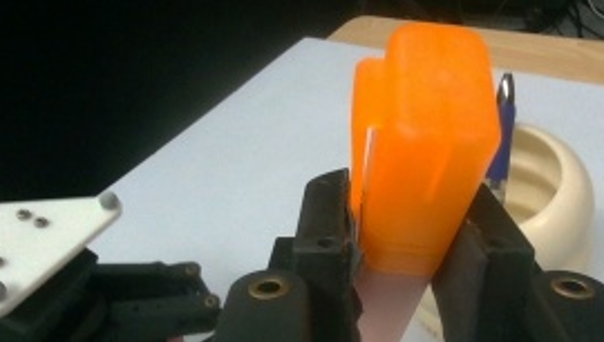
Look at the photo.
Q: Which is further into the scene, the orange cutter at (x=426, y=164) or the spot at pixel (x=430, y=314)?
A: The spot at pixel (x=430, y=314) is deeper.
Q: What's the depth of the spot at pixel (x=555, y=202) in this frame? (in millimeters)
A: 201 mm from the camera.
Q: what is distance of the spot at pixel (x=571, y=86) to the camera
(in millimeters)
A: Estimated at 399 mm.
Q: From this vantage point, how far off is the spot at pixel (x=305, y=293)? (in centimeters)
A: Around 6.9 cm.
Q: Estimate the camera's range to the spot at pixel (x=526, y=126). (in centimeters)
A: Estimated at 24.2 cm.
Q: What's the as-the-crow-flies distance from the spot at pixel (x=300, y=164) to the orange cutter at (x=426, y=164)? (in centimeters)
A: They're about 38.2 cm apart.
